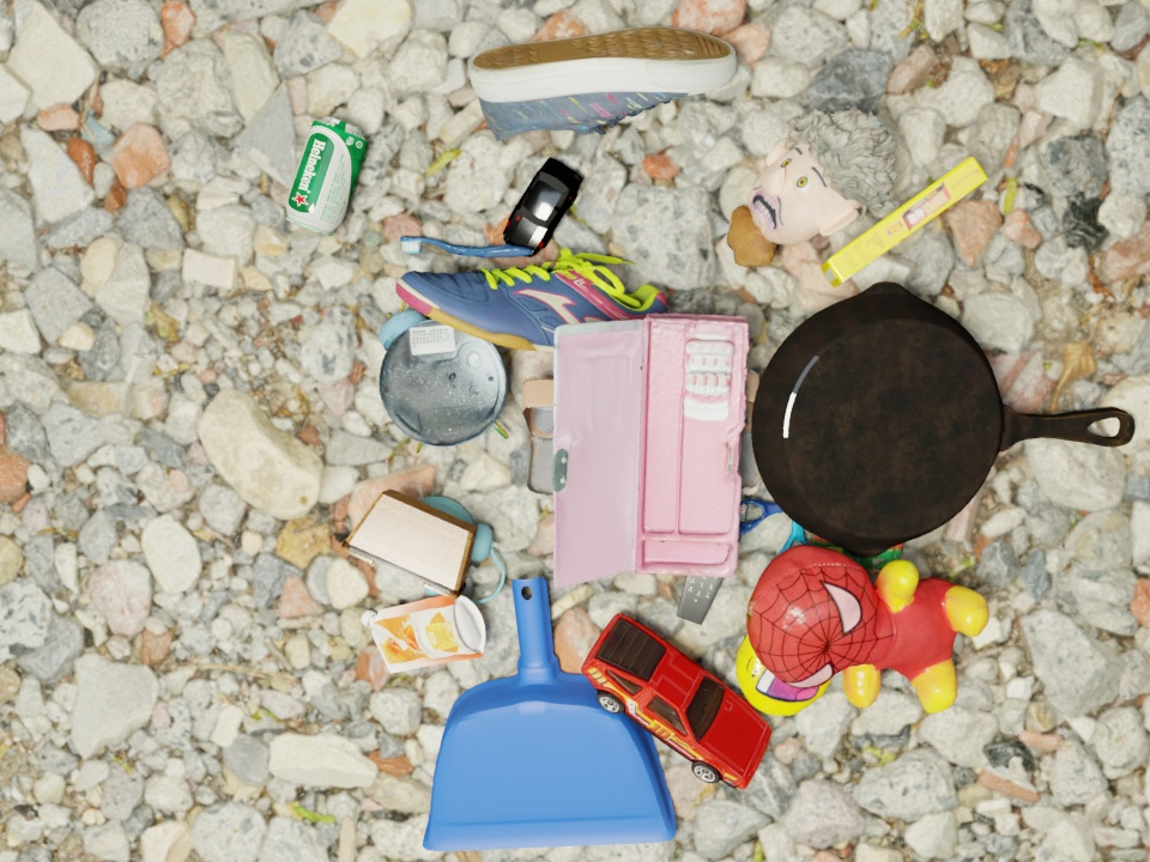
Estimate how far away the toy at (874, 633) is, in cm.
98.0
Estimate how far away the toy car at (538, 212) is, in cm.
100.7
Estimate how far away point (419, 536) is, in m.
0.963
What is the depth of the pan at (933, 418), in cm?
96.5
